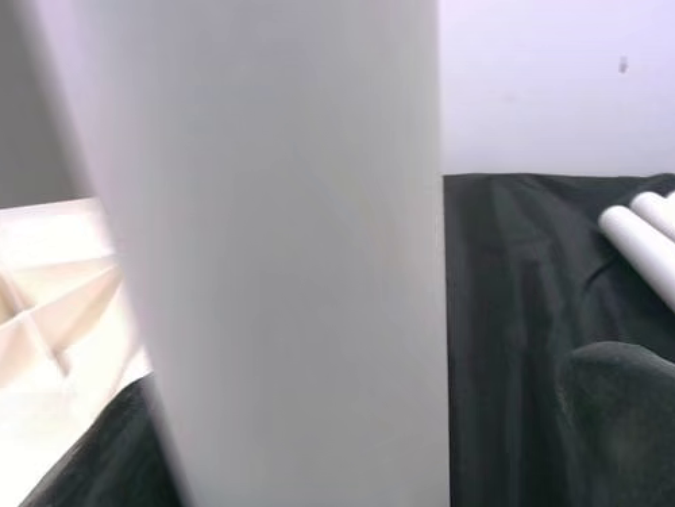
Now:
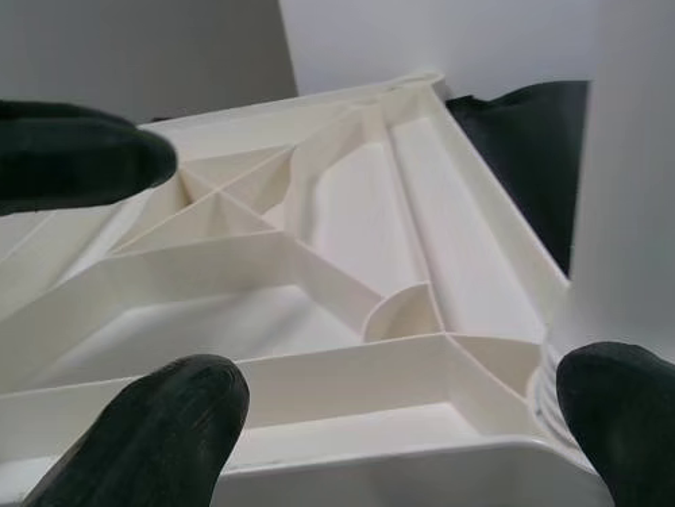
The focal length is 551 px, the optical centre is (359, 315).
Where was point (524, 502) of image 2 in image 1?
out of view
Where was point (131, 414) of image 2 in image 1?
on the gripper
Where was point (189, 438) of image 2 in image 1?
on the gripper
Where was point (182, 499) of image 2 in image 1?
on the gripper
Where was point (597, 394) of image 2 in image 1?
on the gripper
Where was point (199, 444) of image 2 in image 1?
on the gripper
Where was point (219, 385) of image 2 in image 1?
on the gripper
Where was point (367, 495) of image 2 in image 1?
out of view
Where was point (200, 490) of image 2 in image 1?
on the gripper
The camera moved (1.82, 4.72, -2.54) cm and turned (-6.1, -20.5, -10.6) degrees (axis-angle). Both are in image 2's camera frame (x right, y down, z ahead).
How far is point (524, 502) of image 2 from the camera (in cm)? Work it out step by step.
Match in image 1: out of view, so can't triangulate
Depth by eye ~ 16.0 cm
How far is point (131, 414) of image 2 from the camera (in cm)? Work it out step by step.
Match in image 1: it moves with the camera, so can't triangulate
Depth by eye ~ 7.1 cm
